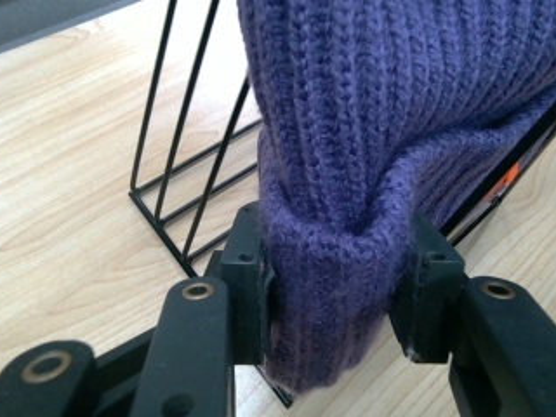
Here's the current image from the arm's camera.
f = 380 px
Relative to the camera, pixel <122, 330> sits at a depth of 20.4 centimetres.
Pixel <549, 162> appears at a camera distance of 27.3 centimetres.
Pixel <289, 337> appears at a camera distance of 8.5 centimetres.
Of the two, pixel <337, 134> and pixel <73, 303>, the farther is pixel <73, 303>.
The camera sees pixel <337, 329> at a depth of 8.0 centimetres.
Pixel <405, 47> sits 6.6 centimetres from the camera.
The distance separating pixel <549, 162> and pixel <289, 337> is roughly 28.1 centimetres.
